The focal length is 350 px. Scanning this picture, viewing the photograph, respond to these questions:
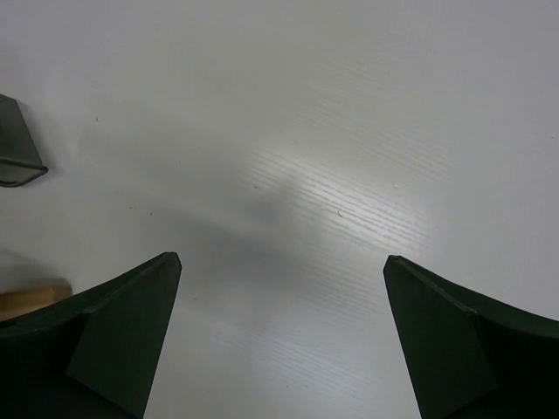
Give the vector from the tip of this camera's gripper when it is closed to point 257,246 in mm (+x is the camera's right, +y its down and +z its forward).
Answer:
(-22, 6, 144)

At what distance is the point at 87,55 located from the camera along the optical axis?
28.2cm

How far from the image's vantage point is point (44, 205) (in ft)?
0.948

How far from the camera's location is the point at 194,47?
283mm

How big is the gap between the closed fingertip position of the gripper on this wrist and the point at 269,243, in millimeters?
144

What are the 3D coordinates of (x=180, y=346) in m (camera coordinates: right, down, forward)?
(-0.092, 0.115, 0.297)

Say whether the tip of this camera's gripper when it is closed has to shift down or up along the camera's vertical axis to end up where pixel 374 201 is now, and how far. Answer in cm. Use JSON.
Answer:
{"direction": "up", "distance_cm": 3.2}

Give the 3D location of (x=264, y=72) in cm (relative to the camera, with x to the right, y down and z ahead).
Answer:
(-1.8, -11.8, 28.5)

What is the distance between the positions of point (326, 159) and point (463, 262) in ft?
0.486

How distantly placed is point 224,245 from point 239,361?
0.103 metres

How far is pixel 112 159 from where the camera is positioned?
0.943 feet

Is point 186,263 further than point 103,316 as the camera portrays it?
Yes

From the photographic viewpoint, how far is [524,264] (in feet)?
0.969

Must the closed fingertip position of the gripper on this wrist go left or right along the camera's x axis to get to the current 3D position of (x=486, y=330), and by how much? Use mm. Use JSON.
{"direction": "right", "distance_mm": 47}

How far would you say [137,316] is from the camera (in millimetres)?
108

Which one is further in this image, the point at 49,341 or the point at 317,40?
the point at 317,40

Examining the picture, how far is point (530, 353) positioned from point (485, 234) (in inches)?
10.47

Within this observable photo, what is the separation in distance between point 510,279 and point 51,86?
16.72 inches

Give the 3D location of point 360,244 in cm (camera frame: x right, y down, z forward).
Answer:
(6.3, 2.7, 29.3)

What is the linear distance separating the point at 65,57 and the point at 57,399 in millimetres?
303

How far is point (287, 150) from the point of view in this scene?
288 mm

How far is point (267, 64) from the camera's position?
284 millimetres

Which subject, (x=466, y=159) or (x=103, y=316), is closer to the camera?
(x=103, y=316)

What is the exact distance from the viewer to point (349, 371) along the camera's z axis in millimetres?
299

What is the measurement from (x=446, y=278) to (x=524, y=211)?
0.288 feet
